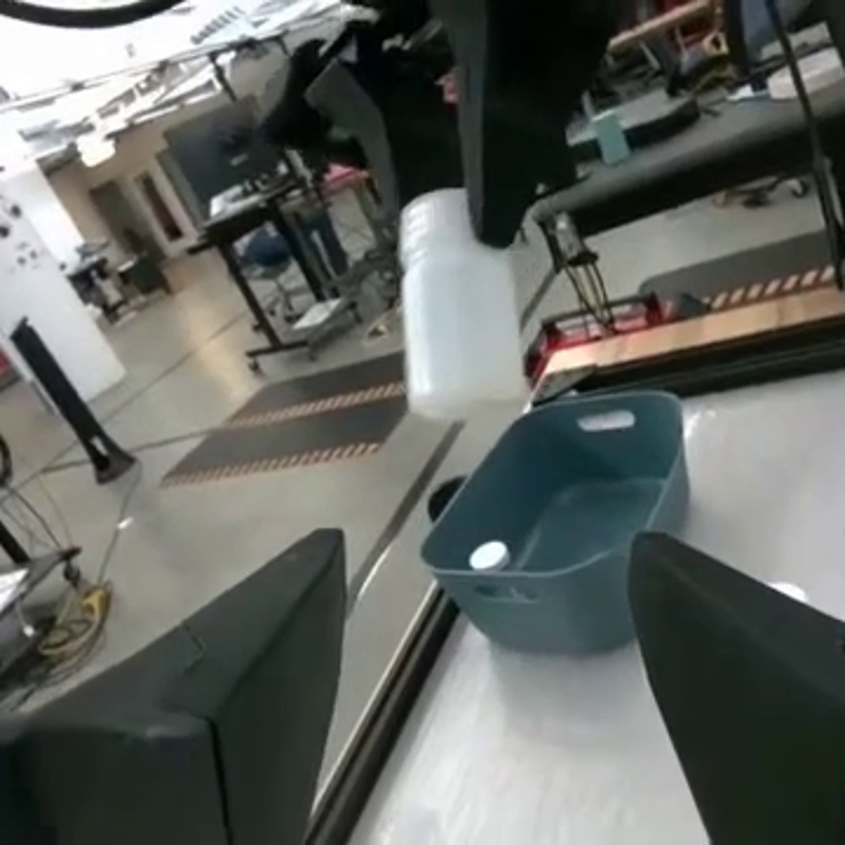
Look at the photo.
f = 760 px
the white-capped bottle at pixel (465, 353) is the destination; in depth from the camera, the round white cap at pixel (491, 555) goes closer
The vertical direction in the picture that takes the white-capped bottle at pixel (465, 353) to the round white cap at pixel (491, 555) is down.
